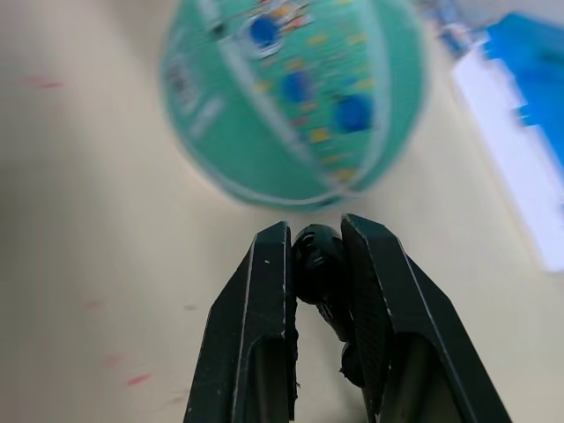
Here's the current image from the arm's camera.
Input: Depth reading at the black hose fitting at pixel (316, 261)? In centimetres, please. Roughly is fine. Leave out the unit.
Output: 8
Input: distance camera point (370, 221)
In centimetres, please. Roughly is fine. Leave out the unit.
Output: 9
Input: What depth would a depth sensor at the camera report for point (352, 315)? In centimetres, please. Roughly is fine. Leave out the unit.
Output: 8
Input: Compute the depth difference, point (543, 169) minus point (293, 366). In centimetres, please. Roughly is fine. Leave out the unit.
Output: 31
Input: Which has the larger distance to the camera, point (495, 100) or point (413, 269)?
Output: point (495, 100)
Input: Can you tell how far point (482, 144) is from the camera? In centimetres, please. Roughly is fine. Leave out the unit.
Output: 44
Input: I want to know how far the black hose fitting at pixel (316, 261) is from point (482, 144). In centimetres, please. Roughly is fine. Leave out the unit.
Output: 45
